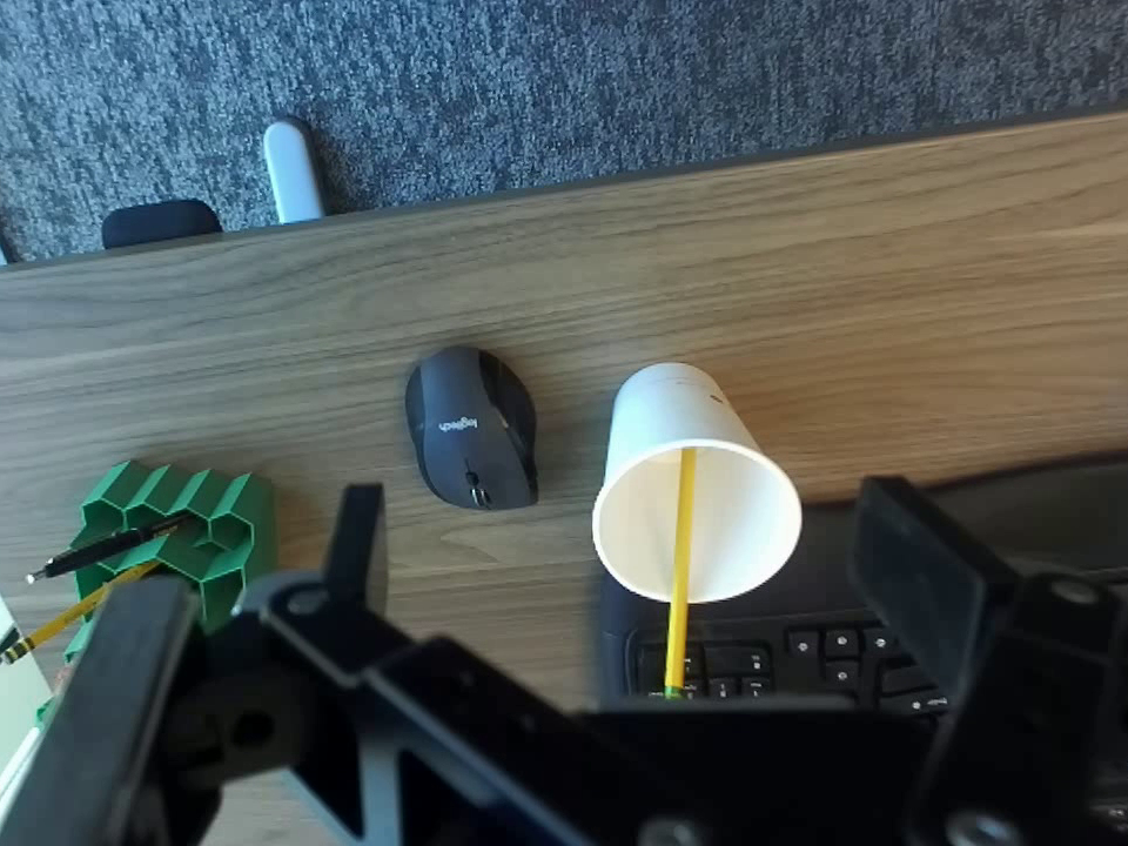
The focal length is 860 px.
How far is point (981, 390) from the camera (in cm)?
44.9
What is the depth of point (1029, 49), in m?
1.045
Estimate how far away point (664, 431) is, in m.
0.386
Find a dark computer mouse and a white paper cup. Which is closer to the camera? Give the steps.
Dark computer mouse: at (471, 415), depth ≈ 45.2 cm
White paper cup: at (675, 413), depth ≈ 40.5 cm
Depths: 40.5 < 45.2
Answer: white paper cup
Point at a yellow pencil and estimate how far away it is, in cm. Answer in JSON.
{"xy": [27, 644], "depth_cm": 44.8}
